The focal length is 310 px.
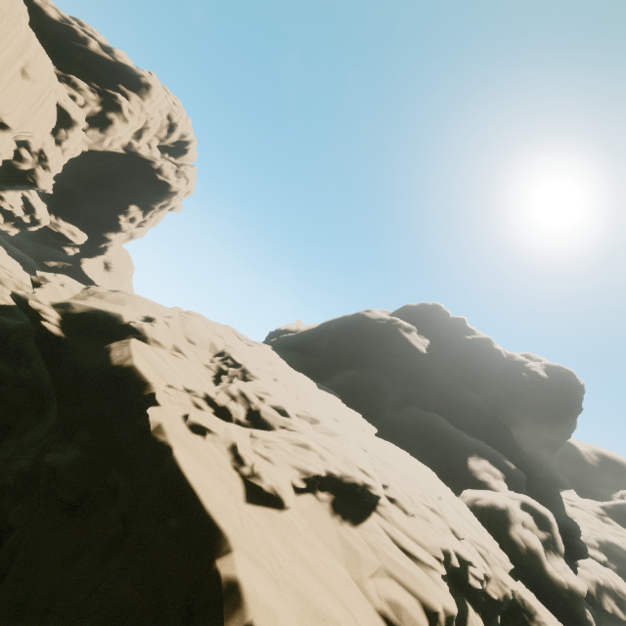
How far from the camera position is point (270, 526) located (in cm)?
873

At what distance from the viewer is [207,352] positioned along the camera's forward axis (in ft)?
57.9

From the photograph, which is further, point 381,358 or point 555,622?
point 381,358

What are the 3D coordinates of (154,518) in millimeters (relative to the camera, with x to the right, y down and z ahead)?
(-4005, 5188, 7887)

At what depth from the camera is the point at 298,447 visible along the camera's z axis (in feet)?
41.9

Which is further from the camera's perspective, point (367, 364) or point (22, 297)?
point (367, 364)

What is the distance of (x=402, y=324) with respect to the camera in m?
50.3

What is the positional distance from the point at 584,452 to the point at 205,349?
326ft

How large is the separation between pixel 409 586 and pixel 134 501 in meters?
8.31

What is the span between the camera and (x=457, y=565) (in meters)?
11.8

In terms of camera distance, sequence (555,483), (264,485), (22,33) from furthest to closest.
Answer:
(555,483) > (22,33) > (264,485)

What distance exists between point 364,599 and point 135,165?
208 ft

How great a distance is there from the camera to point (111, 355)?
12.8 metres

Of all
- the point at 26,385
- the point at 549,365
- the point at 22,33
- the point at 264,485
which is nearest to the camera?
the point at 264,485

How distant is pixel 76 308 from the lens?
48.7 feet

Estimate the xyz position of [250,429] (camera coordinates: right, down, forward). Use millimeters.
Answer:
(-2598, 4890, 13094)

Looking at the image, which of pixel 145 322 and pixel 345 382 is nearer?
pixel 145 322

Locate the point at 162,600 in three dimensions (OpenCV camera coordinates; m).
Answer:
(-3.12, 5.96, 6.50)

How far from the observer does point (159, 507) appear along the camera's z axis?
8148 mm

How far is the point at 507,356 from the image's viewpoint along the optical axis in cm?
5597

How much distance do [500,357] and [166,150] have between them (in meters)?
71.2

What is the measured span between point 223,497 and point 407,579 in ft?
20.1

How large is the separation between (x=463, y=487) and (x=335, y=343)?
25.2 metres
